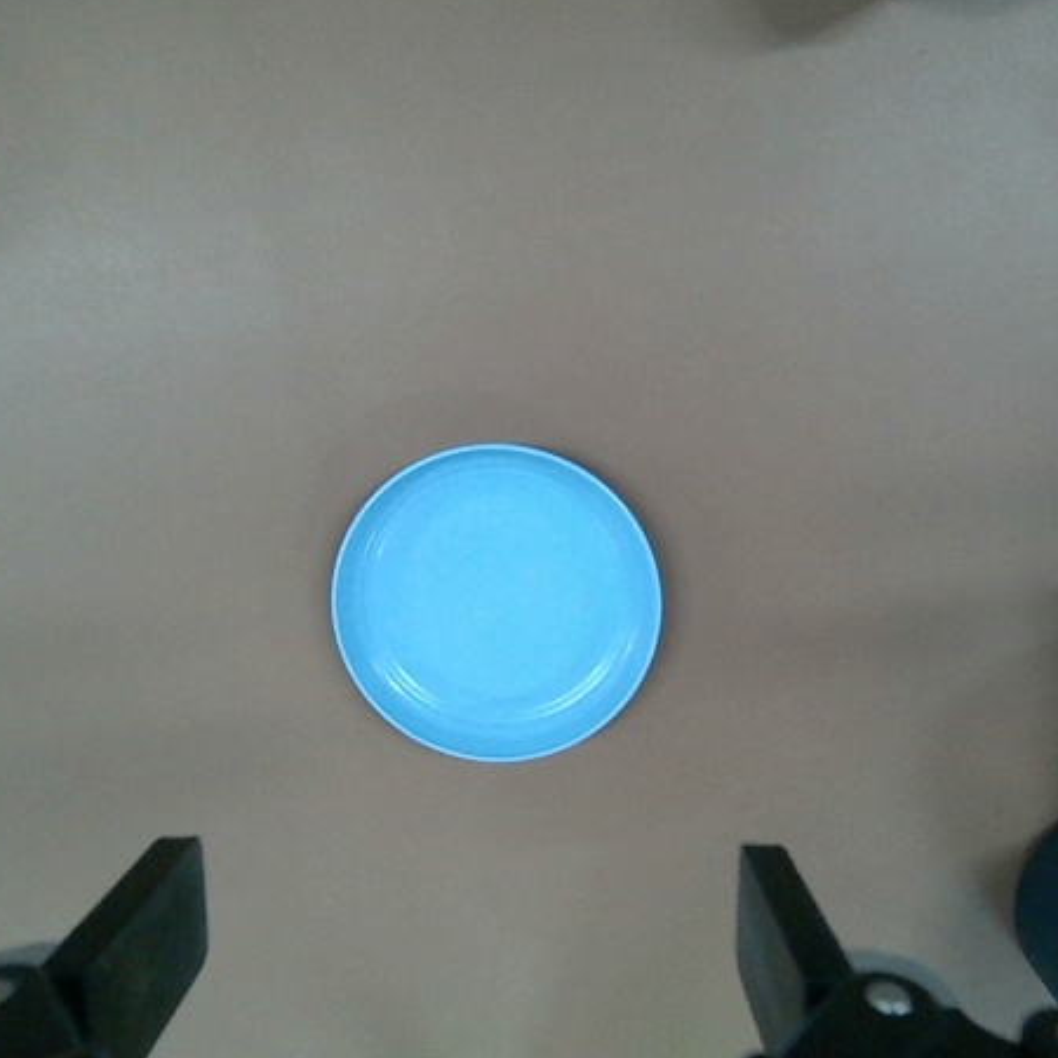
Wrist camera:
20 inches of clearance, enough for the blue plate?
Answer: yes
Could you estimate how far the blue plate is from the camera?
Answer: about 22.2 inches
